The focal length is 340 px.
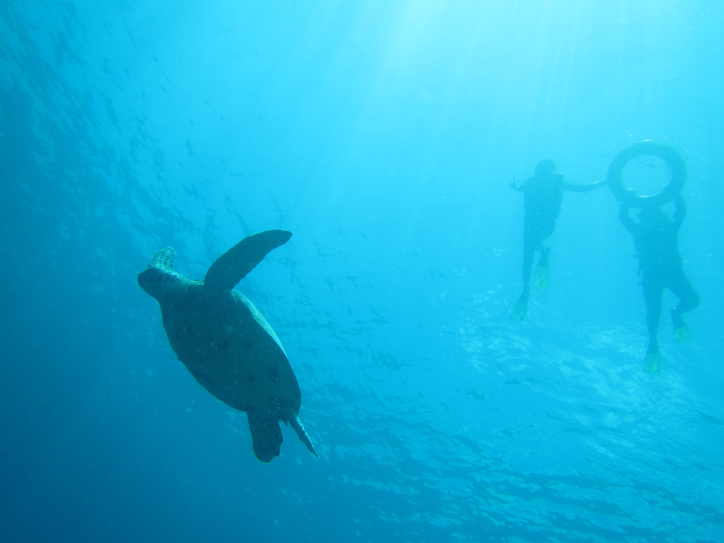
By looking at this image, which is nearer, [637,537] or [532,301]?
[532,301]

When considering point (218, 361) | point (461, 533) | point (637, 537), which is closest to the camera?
point (218, 361)

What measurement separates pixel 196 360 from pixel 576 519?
19.8 metres

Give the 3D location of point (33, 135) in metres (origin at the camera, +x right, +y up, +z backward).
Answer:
(-15.30, 6.31, -15.79)

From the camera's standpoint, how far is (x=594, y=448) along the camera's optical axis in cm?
1492

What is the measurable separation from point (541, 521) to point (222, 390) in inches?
756

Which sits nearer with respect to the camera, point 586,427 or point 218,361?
point 218,361

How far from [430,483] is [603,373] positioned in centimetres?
1034

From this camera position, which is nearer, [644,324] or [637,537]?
[644,324]

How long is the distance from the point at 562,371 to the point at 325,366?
1068 centimetres

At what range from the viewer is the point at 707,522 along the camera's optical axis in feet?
48.8

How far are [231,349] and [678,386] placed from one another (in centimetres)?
1665

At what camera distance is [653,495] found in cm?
1495

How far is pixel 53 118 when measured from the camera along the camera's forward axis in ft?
49.1

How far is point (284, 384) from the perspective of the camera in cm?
443

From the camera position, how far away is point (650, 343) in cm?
869

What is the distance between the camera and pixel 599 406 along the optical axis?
45.9 feet

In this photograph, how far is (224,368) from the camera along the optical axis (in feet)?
14.4

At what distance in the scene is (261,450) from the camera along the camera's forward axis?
4559 mm

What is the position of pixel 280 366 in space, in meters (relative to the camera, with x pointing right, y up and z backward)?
(-1.07, -1.24, -4.43)

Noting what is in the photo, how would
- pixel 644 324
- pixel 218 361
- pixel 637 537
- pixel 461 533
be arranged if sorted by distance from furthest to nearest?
1. pixel 461 533
2. pixel 637 537
3. pixel 644 324
4. pixel 218 361

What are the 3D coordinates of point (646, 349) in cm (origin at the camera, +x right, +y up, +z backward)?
(1083, -297, -1291)

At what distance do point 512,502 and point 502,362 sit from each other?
27.1 ft
